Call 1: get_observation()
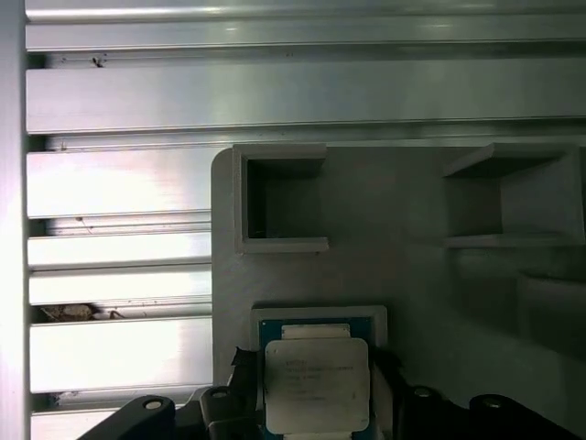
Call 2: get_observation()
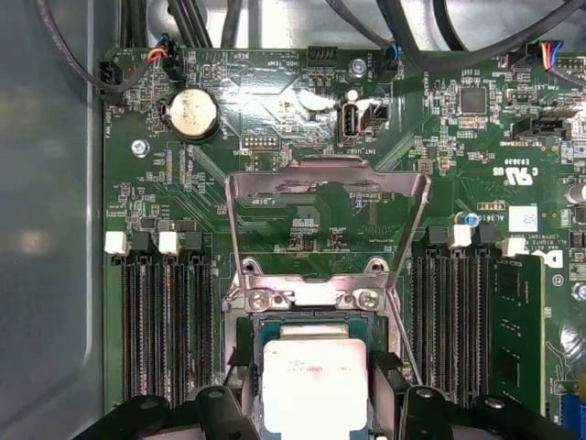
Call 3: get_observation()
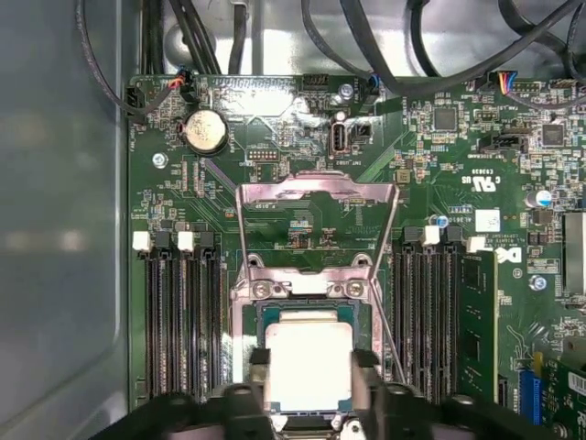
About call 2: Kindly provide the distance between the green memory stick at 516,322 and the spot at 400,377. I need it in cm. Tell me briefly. The distance is about 5.4 cm.
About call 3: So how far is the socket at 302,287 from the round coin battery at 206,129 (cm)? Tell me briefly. The distance is about 9.1 cm.
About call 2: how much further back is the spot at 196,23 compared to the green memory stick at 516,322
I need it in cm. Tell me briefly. Around 2.9 cm deeper.
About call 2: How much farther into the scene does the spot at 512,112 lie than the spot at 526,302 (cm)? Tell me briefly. My estimate is 2.7 cm.
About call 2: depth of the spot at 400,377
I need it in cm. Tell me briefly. 12.4 cm.
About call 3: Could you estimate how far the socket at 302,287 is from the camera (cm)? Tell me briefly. About 18.1 cm from the camera.
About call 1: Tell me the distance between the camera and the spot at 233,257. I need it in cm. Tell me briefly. Roughly 16.3 cm from the viewpoint.
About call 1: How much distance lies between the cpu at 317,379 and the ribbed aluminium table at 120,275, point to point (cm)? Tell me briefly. The distance is about 10.1 cm.
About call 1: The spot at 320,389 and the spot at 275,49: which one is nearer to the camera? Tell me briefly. The spot at 320,389 is closer.
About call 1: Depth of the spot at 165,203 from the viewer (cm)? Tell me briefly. Its depth is about 16.9 cm.
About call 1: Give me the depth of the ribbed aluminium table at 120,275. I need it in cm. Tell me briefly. Approximately 16.8 cm.
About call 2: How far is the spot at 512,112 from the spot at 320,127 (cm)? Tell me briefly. Just about 8.7 cm.
